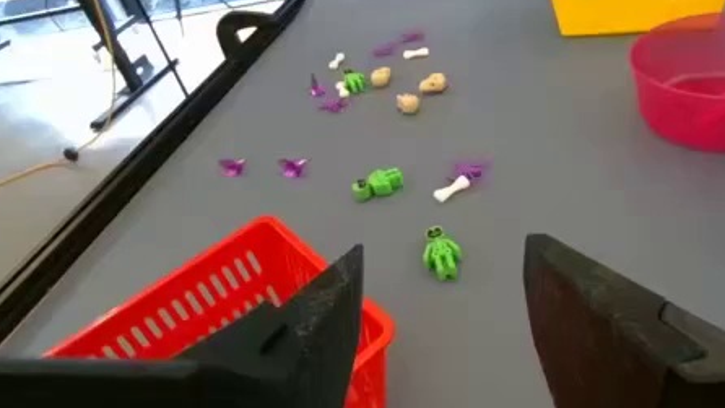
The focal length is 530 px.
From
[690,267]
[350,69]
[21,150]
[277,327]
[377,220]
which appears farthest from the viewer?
[21,150]

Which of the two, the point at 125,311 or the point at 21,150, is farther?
the point at 21,150

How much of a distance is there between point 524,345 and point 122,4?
3.48 metres

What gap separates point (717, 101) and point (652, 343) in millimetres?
283

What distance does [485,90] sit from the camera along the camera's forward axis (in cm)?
43.6

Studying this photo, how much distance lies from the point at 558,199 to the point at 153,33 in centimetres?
340.2

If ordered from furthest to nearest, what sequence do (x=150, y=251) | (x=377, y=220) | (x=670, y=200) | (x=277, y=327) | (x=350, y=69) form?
(x=350, y=69)
(x=150, y=251)
(x=377, y=220)
(x=670, y=200)
(x=277, y=327)

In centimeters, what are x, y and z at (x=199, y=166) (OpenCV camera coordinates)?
(-14.0, -3.3, 46.0)

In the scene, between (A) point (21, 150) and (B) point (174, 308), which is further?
(A) point (21, 150)

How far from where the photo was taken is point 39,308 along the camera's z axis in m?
0.37

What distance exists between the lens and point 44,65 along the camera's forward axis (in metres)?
3.63

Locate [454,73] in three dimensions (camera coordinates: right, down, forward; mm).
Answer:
(84, -118, 470)

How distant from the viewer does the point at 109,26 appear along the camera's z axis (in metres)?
2.77

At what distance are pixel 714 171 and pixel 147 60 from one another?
327.6cm

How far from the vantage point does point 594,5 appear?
1.435ft

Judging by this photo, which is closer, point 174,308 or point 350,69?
point 174,308

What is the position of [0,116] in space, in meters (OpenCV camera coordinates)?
(-2.180, -0.534, 3.265)

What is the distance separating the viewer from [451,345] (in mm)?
260

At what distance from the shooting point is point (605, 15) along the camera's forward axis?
44.1 centimetres

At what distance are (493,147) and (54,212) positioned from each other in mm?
2260

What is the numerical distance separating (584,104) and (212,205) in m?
0.29

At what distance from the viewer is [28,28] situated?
3.72 m

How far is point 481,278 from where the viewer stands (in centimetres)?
28.6
